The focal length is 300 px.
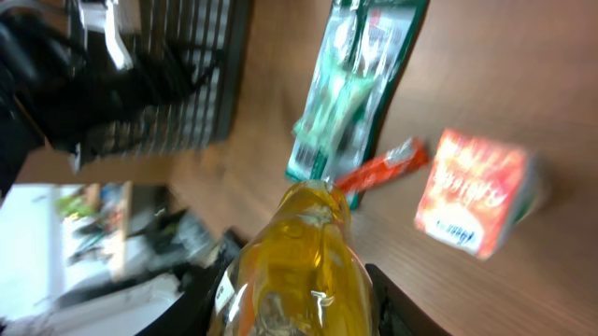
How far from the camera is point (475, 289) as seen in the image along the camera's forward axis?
298mm

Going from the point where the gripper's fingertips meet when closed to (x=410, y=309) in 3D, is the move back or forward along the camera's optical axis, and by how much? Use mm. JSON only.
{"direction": "back", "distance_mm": 30}

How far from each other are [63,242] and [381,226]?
2764 millimetres

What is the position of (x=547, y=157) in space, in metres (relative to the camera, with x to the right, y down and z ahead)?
(0.213, -0.009, 0.254)

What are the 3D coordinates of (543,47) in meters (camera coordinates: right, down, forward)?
(0.210, -0.102, 0.255)

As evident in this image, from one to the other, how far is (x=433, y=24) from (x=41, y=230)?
294.3 centimetres

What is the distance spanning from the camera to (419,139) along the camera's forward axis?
0.339m

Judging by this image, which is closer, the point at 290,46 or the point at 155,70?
the point at 155,70

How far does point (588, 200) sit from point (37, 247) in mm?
3083

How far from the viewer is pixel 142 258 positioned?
223.0 cm

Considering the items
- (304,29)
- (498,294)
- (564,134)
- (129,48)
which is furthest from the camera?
(304,29)

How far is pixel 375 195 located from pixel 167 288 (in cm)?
33.1

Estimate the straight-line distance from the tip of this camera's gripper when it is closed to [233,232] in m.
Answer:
0.586

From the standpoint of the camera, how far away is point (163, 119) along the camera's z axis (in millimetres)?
555

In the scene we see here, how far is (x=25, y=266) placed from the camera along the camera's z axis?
2278mm

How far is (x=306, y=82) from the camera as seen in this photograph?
0.478 metres

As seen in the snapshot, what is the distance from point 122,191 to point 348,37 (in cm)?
201.2

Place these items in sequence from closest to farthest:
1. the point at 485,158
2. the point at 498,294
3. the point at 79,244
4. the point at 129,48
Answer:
1. the point at 485,158
2. the point at 498,294
3. the point at 129,48
4. the point at 79,244

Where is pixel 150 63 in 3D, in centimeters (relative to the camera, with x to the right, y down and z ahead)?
(-16.3, -11.6, 33.8)

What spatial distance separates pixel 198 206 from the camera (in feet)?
2.620

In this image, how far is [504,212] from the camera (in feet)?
0.606

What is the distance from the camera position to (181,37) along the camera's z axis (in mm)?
527

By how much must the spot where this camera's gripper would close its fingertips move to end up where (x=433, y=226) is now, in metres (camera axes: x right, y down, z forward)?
(0.098, 0.007, 0.121)

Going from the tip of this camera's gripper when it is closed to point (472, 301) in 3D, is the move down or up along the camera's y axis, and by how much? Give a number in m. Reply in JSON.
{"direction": "down", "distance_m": 0.099}

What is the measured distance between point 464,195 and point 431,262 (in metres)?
0.161

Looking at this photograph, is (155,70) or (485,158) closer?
(485,158)

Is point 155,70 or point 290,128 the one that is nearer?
point 155,70
